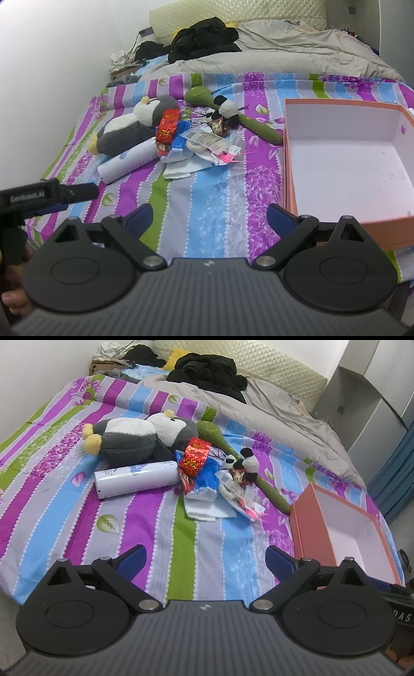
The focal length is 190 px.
The distance from the camera to the grey duvet at (271, 407) is 100.7 centimeters.
The white tube at (137, 478) appears at a camera distance of 39.8 centimeters.
From the camera's viewpoint, the farther of the small panda plush at (245, 460) and the long green plush at (222, 440) is the long green plush.
